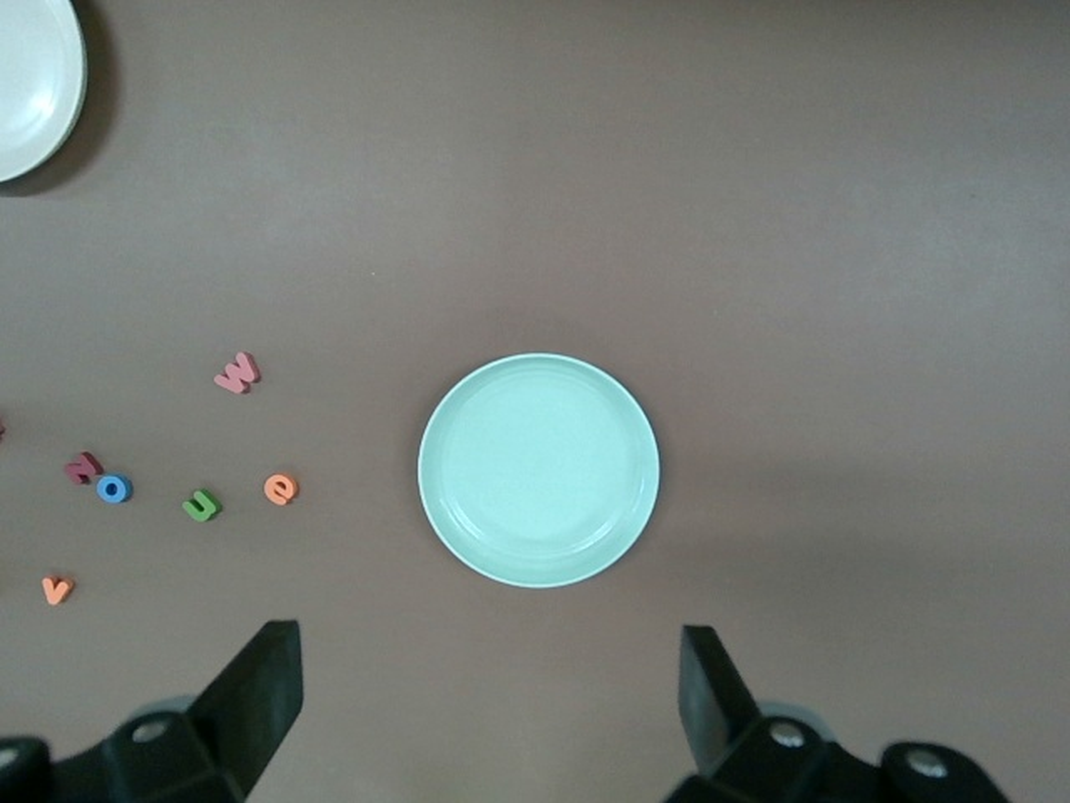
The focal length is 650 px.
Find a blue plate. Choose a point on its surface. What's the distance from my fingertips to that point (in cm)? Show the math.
Where the fingertips would meet: at (496, 639), depth: about 16.4 cm
Blue plate: at (540, 469), depth: about 55.2 cm
Forward = object depth - fingertip depth = 55.2 - 16.4 = 38.8 cm
Right of the fingertips: about 1.2 cm
Down from the fingertips: about -0.4 cm
Straight-line distance = sqrt(forward^2 + right^2 + down^2) = sqrt(38.8^2 + 1.2^2 + (-0.4)^2) = 38.8 cm
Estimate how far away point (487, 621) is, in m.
0.583
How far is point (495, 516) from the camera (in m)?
0.560
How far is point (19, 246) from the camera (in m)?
0.540
